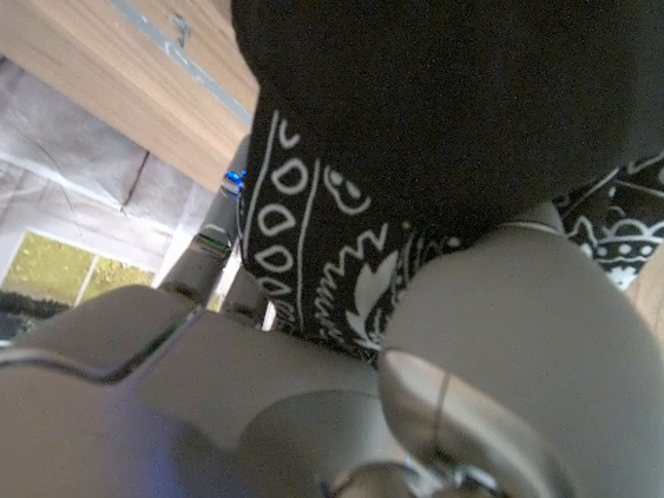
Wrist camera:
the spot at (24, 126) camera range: 37 cm.
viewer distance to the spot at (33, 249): 37 cm.
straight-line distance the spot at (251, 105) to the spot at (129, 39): 10 cm.
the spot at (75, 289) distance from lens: 40 cm.
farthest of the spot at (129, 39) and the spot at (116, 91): The spot at (116, 91).
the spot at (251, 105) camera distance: 25 cm.
